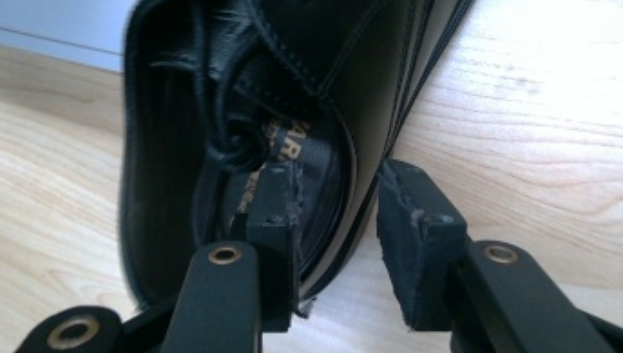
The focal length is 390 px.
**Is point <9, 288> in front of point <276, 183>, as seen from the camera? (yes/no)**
no

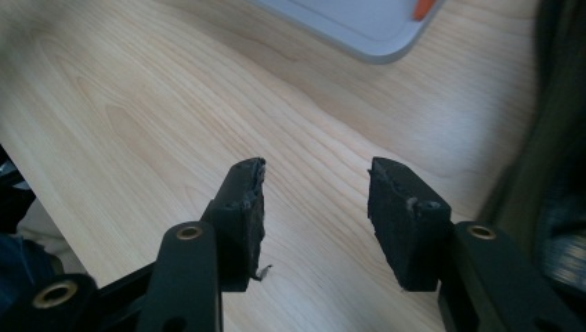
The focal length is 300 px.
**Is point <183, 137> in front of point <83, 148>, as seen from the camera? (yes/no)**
yes

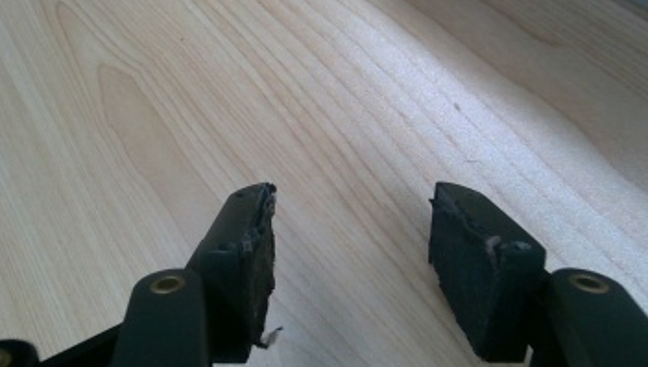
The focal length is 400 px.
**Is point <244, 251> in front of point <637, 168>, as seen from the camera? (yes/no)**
yes

